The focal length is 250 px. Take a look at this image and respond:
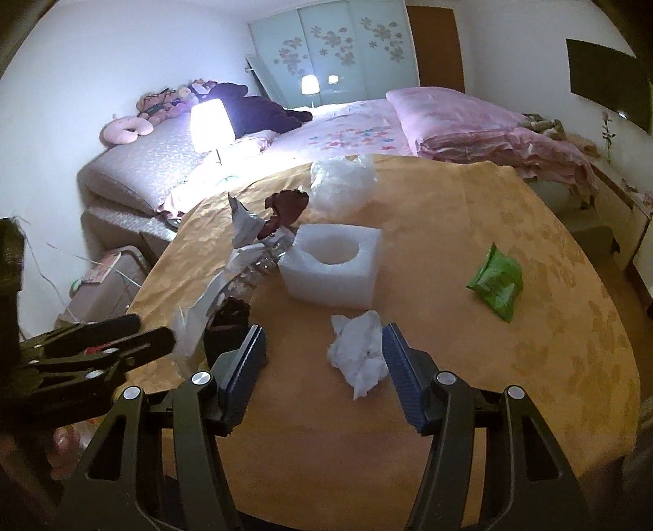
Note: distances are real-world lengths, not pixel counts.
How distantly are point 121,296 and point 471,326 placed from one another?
3.693 ft

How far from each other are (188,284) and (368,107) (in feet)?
6.35

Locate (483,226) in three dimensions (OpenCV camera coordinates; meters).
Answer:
(0.187, -0.050, 0.252)

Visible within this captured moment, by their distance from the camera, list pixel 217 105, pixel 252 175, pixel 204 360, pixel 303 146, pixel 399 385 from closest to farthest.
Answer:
1. pixel 399 385
2. pixel 204 360
3. pixel 217 105
4. pixel 252 175
5. pixel 303 146

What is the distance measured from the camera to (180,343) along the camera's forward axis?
0.15 meters

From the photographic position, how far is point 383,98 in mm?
2872

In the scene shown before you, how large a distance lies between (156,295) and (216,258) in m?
0.10

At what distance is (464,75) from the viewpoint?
104.90 inches

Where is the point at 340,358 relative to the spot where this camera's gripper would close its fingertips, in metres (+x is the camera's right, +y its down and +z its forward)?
(0.010, 0.025, 0.036)

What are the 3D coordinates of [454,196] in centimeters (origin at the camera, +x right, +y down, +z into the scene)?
(17.9, -9.9, 30.3)

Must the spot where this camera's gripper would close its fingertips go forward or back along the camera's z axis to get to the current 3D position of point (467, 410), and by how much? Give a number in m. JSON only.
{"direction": "back", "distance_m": 0.071}

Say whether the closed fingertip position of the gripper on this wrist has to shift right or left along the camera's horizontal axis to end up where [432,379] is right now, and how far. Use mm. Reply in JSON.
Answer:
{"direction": "right", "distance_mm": 35}

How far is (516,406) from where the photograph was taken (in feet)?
0.18

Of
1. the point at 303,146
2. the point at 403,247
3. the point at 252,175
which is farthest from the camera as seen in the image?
the point at 303,146

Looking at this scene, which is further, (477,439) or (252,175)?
(252,175)

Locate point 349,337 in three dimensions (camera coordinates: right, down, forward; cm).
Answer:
(1.8, 4.9, 17.5)

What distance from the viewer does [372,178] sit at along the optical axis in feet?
0.93

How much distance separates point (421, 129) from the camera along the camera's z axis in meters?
0.70

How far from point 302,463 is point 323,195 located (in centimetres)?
25.9

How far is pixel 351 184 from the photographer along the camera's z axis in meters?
0.27

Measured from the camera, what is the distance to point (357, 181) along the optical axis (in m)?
0.27

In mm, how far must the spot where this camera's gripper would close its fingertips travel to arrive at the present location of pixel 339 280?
66

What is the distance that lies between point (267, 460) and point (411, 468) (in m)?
0.09

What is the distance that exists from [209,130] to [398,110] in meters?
0.98

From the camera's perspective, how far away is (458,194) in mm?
305

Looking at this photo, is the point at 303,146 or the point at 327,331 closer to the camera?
the point at 327,331
